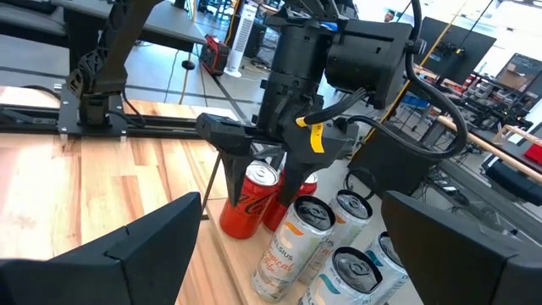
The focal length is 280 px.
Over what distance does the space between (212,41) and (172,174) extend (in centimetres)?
331.4

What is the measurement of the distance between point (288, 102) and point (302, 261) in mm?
192

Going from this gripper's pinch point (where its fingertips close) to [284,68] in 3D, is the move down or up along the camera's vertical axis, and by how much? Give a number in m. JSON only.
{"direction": "up", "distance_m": 0.106}

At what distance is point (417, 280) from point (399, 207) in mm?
23

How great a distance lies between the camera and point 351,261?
0.937 feet

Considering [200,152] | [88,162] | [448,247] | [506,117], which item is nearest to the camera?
[448,247]

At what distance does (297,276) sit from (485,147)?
2.331m

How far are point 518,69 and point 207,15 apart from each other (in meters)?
5.208

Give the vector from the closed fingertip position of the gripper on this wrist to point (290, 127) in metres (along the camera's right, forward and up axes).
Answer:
(0.010, 0.160, 0.044)

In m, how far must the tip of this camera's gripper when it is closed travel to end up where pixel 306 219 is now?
0.215

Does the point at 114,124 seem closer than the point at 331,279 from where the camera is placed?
No

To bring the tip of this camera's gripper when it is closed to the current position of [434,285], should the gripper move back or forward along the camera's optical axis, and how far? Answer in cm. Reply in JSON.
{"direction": "back", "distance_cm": 3.1}

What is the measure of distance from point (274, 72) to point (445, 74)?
8.851ft

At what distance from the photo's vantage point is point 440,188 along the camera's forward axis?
8.194 ft

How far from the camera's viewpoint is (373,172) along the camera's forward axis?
8.186 ft

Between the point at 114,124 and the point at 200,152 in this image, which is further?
the point at 200,152

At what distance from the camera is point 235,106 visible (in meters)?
2.967

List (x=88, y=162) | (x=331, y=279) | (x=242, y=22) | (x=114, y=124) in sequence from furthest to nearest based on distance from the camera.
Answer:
(x=242, y=22) > (x=114, y=124) > (x=88, y=162) > (x=331, y=279)

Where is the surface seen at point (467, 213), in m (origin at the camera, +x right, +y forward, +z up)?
(1.753, 2.393, -0.521)

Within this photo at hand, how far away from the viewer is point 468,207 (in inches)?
93.49

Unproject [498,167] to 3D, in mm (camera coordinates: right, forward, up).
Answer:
(2223, 2630, -130)

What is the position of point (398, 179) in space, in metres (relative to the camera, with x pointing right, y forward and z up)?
(1.115, 2.352, -0.218)

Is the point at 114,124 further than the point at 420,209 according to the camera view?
Yes

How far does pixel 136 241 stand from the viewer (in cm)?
6.6

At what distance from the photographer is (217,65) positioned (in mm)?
3454

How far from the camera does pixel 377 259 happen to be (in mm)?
318

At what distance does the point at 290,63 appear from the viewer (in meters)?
0.278
